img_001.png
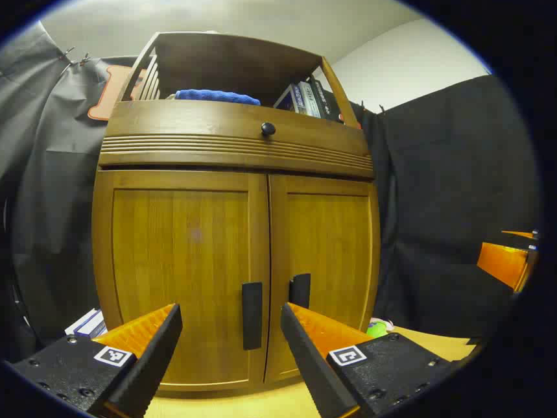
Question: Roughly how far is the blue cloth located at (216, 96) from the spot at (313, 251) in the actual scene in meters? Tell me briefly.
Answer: Somewhere around 0.37 m.

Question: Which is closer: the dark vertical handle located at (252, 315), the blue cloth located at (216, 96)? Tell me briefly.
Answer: Looks like the dark vertical handle.

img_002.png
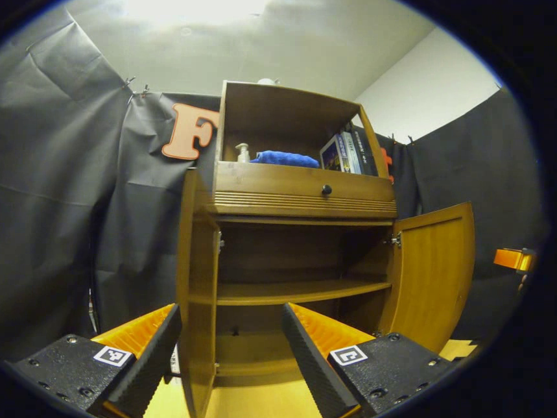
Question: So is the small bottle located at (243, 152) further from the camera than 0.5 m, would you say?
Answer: Yes.

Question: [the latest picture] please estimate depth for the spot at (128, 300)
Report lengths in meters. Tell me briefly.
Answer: 0.49 m or so.

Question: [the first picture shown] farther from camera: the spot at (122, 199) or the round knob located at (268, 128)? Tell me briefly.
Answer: Probably the round knob located at (268, 128).

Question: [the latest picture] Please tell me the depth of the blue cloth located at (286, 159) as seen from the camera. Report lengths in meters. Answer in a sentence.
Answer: Its depth is about 0.54 m.

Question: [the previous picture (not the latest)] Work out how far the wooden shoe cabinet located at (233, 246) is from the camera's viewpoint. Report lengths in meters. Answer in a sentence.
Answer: It's 0.29 m away.

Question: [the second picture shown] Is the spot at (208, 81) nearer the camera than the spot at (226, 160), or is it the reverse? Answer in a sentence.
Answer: The nearer one is the spot at (226, 160).

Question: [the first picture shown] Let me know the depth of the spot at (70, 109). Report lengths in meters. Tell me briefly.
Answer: 0.35 m, roughly.

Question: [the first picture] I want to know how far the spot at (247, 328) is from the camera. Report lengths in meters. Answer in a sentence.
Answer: I'd say 0.26 m.

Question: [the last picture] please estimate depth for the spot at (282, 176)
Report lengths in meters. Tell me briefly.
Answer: Depth: 0.50 m.

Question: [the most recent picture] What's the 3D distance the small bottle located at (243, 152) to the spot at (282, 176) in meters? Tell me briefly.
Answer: Roughly 0.28 m in a straight line.

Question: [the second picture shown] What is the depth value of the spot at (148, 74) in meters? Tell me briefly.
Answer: Maybe 1.31 m.

